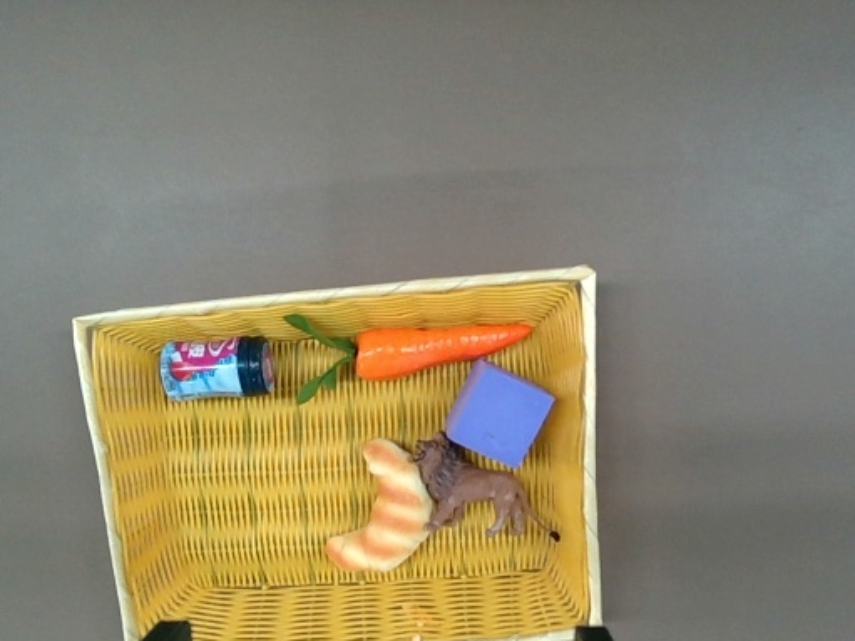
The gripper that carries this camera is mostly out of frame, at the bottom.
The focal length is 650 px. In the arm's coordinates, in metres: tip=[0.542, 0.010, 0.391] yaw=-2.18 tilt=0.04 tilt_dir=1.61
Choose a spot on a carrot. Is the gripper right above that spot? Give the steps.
Carrot: at (389, 352)
Where the gripper would land: (430, 410)
Gap right in the image ≈ -0.031 m
Gap up in the image ≈ 0.051 m
Image right, in the arm's axes = (cos(yaw), sin(yaw)) = (cos(-2.18), sin(-2.18)) = (-0.572, -0.820)
Image up, in the arm's axes = (-sin(yaw), cos(yaw)) = (0.820, -0.572)
Move = gap right · image right + gap up · image up = -0.031 · (-0.572, -0.820) + 0.051 · (0.820, -0.572) = (0.060, -0.004) m
Goal = tip + move = (0.542, 0.010) + (0.060, -0.004) = (0.602, 0.006) m
Distance to move = √(0.060² + (-0.004)²) = 0.060 m
Lined up (within 0.02 m)? 0.060 ≥ 0.02, so no
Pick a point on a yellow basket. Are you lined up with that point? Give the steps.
Yellow basket: at (225, 492)
Where the gripper would land: (430, 410)
Gap right in the image ≈ -0.179 m
Gap up in the image ≈ -0.071 m
Image right, in the arm's axes = (cos(yaw), sin(yaw)) = (cos(-2.18), sin(-2.18)) = (-0.572, -0.820)
Image up, in the arm's axes = (-sin(yaw), cos(yaw)) = (0.820, -0.572)
Move = gap right · image right + gap up · image up = -0.179 · (-0.572, -0.820) + (-0.071) · (0.820, -0.572) = (0.044, 0.187) m
Goal = tip + move = (0.542, 0.010) + (0.044, 0.187) = (0.586, 0.197) m
Distance to move = √(0.044² + 0.187²) = 0.192 m
Lined up (within 0.02 m)? 0.192 ≥ 0.02, so no
